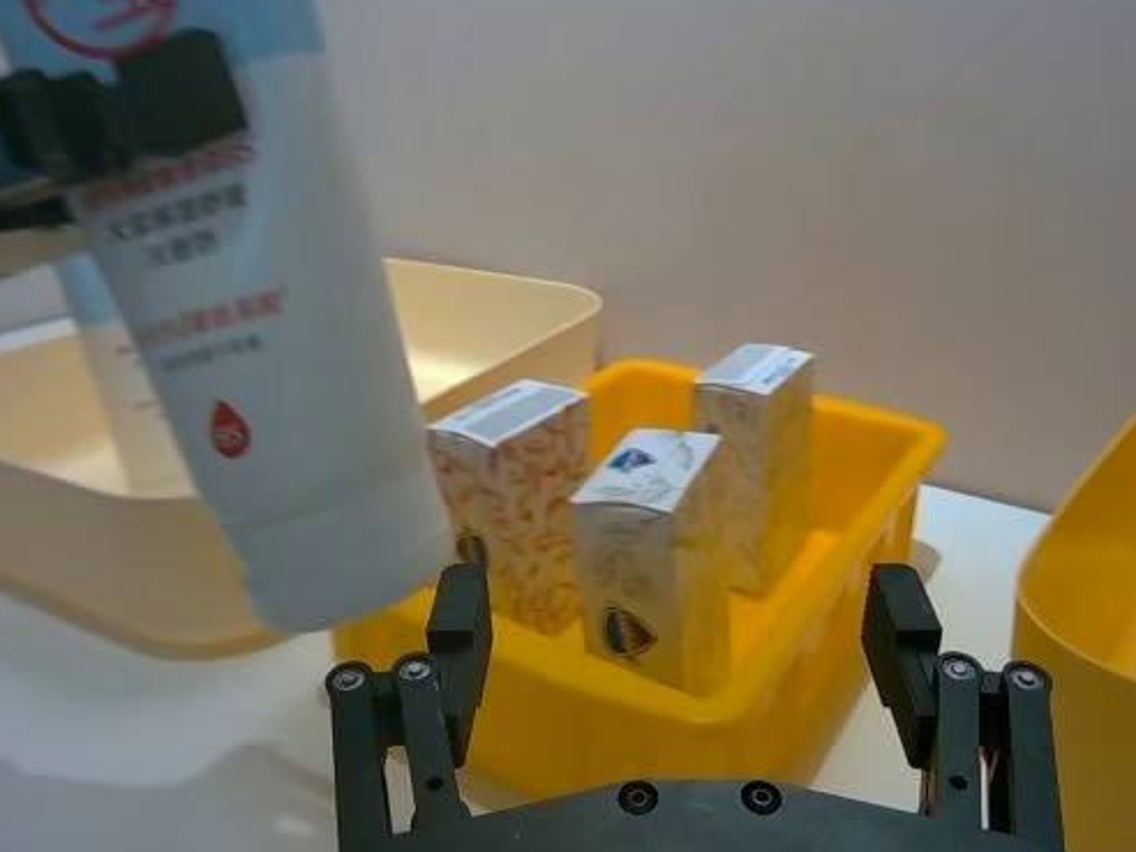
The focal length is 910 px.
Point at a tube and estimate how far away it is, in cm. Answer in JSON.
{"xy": [238, 257], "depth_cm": 17.7}
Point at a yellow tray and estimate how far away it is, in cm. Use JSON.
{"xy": [566, 723], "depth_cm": 27.2}
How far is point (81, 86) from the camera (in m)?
0.158
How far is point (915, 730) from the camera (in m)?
0.146
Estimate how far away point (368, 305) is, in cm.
19.5
